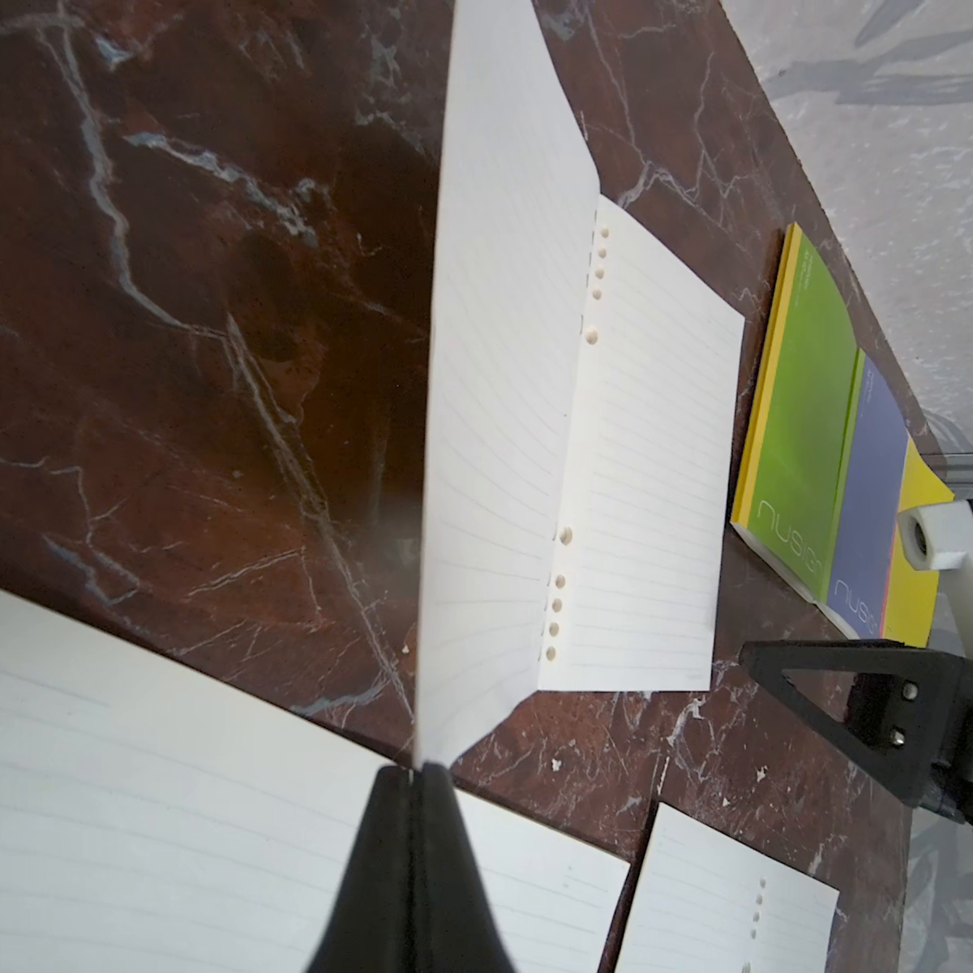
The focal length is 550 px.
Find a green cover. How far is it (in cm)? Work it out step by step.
Location: (798, 488)
Edges: (785, 563), (826, 268)
Size in pixels = √((826 - 785)² + (563 - 268)²) = 298 px
Physical size ≈ 20.9 cm
Distance from the camera = focal length × physical size / size in pixels = 550 × 20.9 / 298 = 38.6 cm
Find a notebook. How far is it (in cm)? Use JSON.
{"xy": [46, 802], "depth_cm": 12.9}
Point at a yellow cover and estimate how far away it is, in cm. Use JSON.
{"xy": [911, 599], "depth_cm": 54.4}
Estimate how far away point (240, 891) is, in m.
0.154
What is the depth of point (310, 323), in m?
0.170
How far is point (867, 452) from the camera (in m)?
0.468
